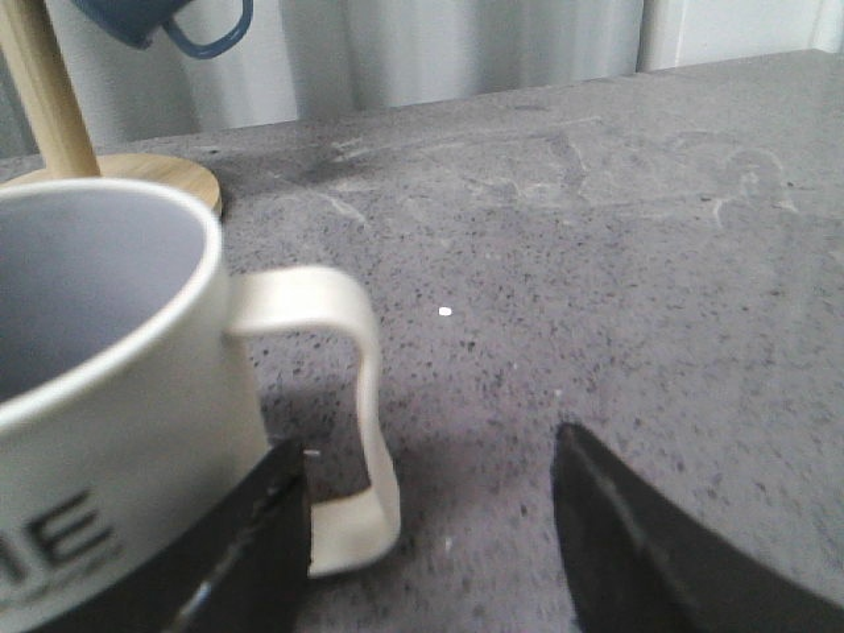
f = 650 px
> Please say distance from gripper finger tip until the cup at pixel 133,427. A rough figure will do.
Around 2 inches
